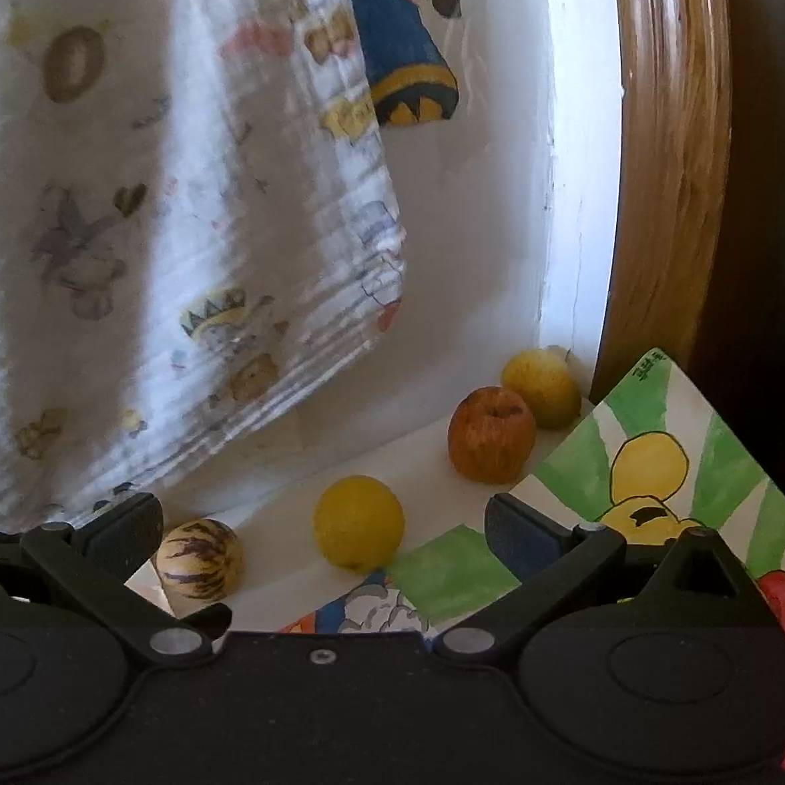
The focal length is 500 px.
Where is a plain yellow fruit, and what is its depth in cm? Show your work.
Pixel: (360, 524)
Edge pixels: (344, 568), (373, 478)
Apparent span = √((373 - 344)² + (568 - 478)²) = 95 px
True span ≈ 5.8 cm
Depth = focal length × true span / apparent span = 500 × 5.8 / 95 = 30.5 cm
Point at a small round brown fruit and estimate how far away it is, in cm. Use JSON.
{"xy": [493, 428], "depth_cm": 32.1}
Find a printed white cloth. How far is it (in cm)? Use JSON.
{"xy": [93, 217], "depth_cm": 21.6}
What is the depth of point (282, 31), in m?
0.19
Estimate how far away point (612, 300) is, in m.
0.32
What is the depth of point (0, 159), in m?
0.17
